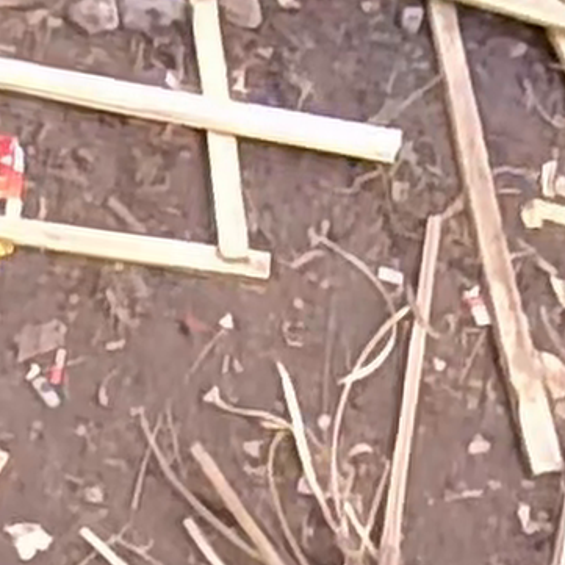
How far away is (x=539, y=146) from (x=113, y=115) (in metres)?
0.354

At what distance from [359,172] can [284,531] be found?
1.023ft

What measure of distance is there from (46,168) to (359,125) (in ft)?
0.846

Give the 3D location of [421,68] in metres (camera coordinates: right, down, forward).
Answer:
(0.120, -0.186, 1.080)

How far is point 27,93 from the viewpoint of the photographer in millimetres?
1035

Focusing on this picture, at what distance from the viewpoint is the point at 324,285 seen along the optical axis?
0.954 metres

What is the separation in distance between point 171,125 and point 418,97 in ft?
0.702

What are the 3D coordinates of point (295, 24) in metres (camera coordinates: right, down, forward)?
(0.011, -0.228, 1.092)

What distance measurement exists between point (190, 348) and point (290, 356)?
7.4cm

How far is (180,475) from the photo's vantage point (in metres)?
0.866

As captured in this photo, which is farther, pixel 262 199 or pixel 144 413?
pixel 262 199

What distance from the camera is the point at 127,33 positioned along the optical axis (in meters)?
1.063

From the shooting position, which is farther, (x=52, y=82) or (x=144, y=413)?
(x=52, y=82)

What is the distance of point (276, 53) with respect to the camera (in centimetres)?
107.7

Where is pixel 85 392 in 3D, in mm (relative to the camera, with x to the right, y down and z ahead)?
(-144, 80, 896)

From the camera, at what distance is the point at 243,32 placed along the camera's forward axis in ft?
3.534

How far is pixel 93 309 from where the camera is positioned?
3.041 feet

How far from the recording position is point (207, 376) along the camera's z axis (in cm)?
90.5

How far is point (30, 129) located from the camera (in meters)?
1.012

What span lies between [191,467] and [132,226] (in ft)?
0.689
